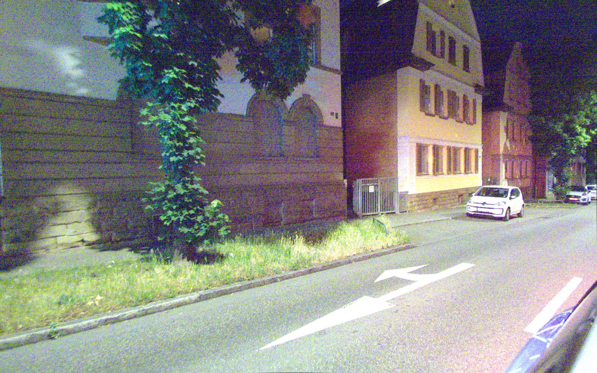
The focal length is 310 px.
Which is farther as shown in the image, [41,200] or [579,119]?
[579,119]

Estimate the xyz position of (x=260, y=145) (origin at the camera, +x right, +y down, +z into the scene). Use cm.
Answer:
(-104, -109, 929)

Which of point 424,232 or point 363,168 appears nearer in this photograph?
point 424,232

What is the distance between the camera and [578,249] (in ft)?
23.7

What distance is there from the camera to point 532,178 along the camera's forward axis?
93.6ft

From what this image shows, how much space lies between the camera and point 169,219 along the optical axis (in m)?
4.79

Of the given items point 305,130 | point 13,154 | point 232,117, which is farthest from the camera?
point 305,130

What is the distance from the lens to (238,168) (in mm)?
8641

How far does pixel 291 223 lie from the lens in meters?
9.87

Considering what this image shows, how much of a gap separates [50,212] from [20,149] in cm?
122

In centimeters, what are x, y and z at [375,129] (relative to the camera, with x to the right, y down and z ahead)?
(422, -266, 1601)

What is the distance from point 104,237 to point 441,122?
16.2 metres

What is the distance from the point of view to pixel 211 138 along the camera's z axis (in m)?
8.09

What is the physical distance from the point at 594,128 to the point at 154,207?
101ft

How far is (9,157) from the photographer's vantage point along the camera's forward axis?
558 centimetres

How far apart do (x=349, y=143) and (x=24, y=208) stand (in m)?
14.4

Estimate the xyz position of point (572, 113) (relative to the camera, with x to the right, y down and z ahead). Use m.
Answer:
(19.55, -4.67, 21.74)

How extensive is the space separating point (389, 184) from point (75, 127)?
13.1 metres

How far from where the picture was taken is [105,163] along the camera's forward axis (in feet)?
21.5

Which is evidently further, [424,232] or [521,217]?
[521,217]

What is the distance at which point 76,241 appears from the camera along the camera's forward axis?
6.23m

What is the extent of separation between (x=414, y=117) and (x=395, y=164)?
7.69 ft

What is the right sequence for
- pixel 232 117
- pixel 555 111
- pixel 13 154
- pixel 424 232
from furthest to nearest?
pixel 555 111 → pixel 424 232 → pixel 232 117 → pixel 13 154
